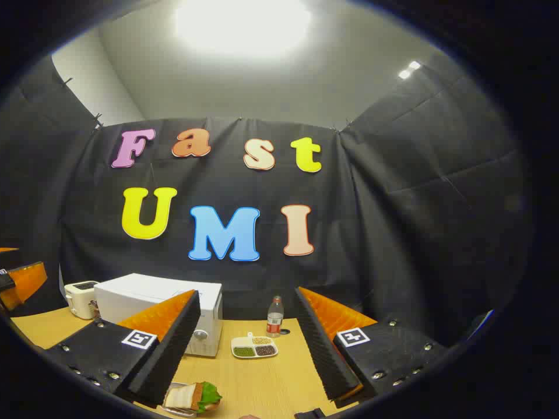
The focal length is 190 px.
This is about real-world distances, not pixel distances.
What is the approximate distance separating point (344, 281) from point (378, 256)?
237 mm

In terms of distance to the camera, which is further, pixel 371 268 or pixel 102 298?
pixel 371 268

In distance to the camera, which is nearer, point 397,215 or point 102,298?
point 102,298

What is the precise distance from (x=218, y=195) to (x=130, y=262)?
61.7cm

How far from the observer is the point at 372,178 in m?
0.94

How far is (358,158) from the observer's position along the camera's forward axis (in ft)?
3.46

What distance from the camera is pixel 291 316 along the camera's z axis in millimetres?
805

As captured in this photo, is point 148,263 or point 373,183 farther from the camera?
point 373,183

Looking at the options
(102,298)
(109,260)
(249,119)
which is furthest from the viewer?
(249,119)

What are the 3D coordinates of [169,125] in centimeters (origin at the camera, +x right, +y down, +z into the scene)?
(-68.3, -63.9, 94.6)

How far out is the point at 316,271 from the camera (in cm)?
91.1

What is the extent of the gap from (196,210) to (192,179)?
0.657 feet

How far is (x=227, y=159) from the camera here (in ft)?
3.21

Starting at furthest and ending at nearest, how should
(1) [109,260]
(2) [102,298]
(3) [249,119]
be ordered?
(3) [249,119]
(1) [109,260]
(2) [102,298]

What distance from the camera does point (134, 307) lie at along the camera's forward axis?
347mm

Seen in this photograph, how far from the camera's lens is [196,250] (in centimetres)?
80.0

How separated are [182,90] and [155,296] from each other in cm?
252.3

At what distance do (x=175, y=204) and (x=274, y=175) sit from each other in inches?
21.92

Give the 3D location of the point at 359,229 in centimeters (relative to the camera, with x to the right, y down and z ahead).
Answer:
(45.8, 12.6, 99.4)

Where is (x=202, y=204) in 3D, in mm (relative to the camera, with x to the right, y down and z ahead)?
(-379, -28, 872)

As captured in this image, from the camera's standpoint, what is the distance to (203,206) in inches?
34.23

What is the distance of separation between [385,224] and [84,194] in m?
1.73

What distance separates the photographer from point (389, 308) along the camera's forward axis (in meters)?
0.67
